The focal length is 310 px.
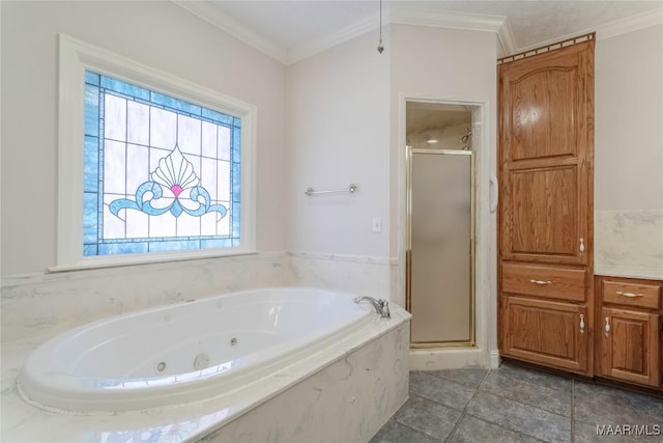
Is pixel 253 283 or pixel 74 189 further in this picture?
pixel 253 283

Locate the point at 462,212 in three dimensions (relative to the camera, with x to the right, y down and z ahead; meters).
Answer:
(1.04, -0.07, 2.43)

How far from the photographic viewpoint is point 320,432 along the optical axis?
4.11ft

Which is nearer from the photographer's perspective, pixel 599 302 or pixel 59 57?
pixel 59 57

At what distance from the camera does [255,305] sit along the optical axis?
224 cm

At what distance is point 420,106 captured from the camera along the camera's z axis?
2.37 m

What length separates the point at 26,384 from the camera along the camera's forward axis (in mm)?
1007

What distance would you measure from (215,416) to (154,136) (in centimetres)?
178

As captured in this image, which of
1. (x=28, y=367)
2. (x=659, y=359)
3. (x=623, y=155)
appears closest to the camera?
(x=28, y=367)

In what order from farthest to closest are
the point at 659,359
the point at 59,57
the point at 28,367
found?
the point at 659,359 > the point at 59,57 > the point at 28,367

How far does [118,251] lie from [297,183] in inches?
56.1

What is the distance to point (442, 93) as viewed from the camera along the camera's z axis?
226cm

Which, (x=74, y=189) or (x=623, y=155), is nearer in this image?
(x=74, y=189)

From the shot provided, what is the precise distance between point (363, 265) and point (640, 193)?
81.5 inches

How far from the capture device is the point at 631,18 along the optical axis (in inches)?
86.8

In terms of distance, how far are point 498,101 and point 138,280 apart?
2.78m

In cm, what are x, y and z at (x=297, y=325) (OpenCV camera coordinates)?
(-25, 76, 226)

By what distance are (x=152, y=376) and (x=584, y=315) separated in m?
2.69

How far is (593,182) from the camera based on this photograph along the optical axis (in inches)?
79.1

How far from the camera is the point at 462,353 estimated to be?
230 cm

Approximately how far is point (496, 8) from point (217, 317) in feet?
9.40

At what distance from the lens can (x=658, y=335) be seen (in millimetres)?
1862

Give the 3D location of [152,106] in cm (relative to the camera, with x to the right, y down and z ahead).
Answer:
(-116, -75, 200)
